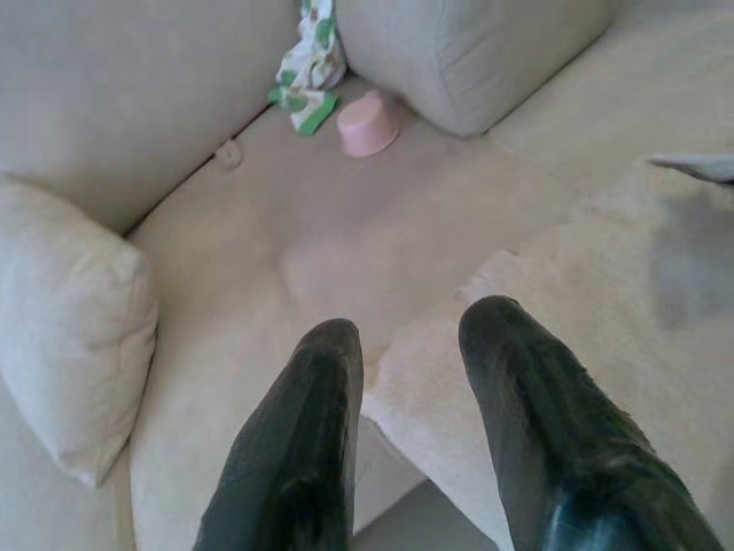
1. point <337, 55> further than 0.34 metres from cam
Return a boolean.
true
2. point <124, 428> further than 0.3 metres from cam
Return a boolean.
true
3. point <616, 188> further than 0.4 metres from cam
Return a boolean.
false
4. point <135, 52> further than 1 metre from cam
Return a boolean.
false
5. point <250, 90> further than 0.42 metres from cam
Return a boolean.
true
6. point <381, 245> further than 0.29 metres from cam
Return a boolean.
true
